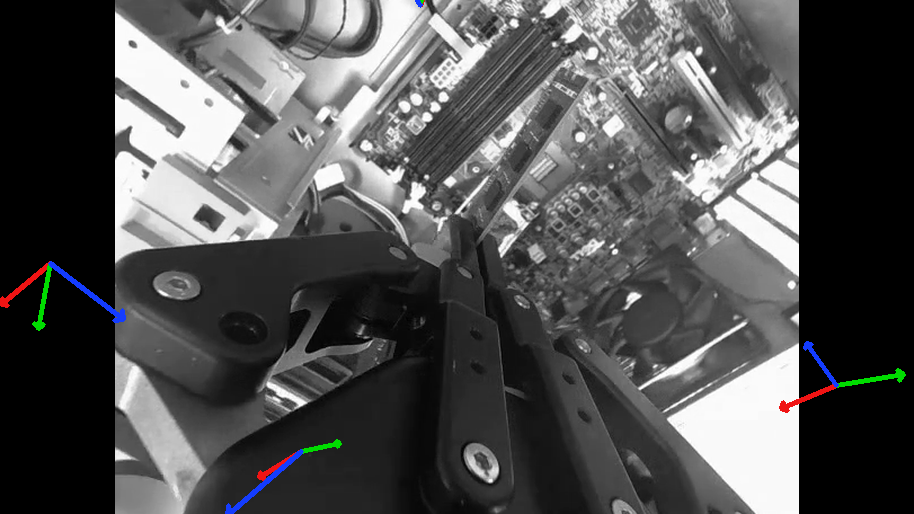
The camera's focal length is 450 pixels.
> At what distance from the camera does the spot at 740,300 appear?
The camera is separated from the spot at 740,300 by 29.1 cm.
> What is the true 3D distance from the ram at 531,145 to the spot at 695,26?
The real-world distance between the ram at 531,145 and the spot at 695,26 is approximately 23.9 cm.
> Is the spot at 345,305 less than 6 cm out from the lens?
no
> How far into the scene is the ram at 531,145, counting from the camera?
The distance from the camera to the ram at 531,145 is 14.4 cm.
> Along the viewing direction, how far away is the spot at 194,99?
The picture puts the spot at 194,99 at a depth of 17.5 cm.
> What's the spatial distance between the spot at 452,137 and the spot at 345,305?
A string stretched from the spot at 452,137 to the spot at 345,305 would measure 24.5 cm.
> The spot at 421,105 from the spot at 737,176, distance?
A straight line from the spot at 421,105 to the spot at 737,176 would be 26.0 cm long.
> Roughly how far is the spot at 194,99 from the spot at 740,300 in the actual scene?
Measured point to point, the spot at 194,99 and the spot at 740,300 are 32.5 cm apart.
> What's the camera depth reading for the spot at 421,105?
From the lens, the spot at 421,105 is about 31.8 cm away.
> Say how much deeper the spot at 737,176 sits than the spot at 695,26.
The depth gap between the spot at 695,26 and the farther spot at 737,176 is 6.1 cm.
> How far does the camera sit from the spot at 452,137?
From the viewpoint of this photo, the spot at 452,137 is 32.7 cm away.
